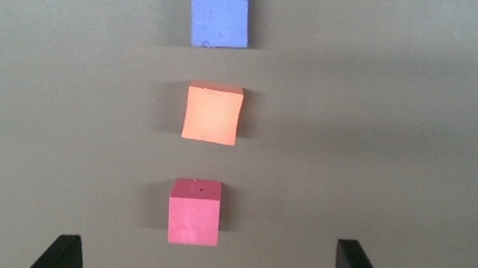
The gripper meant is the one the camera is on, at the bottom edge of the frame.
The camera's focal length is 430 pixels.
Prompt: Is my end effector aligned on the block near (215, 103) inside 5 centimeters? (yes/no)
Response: yes

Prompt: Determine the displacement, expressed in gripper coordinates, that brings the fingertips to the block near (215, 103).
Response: 1.5 centimeters left, then 2.9 centimeters up, then 33.1 centimeters forward

